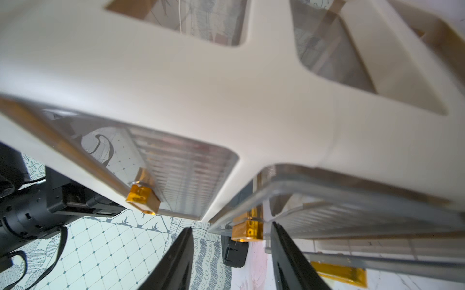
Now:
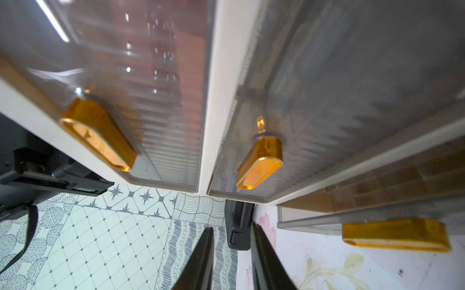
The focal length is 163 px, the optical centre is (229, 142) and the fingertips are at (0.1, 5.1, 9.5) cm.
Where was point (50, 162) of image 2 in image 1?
[84, 193]
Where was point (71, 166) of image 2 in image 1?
[100, 196]
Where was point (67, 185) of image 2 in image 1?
[94, 210]
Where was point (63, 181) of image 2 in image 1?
[91, 208]
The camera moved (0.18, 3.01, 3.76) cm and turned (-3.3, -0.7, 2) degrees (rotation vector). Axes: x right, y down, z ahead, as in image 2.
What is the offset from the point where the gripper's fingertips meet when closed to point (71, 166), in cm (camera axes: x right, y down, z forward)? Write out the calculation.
In image 1: (100, 196)
Lens distortion: small
With the camera's turn undone = (100, 196) rotated by (3.3, 0.7, -2) degrees = (107, 190)
Shift in x = 107 - 71 = 36 px
Pixels from centre = 107 - 229 = -122 px
Depth = (focal length * move right - pixels from centre * move ahead) / shift = (163 * 0.18 - (-122) * 3.76) / 36 = (29.34 - (-458.72)) / 36 = 488.06 / 36 = 13.6 cm
Right of the camera ~ -13.3 cm
Down from the camera ~ 1.9 cm
Offset = (right, down, depth) - fingertips = (-13.3, 1.9, 13.6) - (0.1, 5.1, 9.5) = (-13.4, -3.2, 4.1) cm
Is that point where the fingertips would close? no
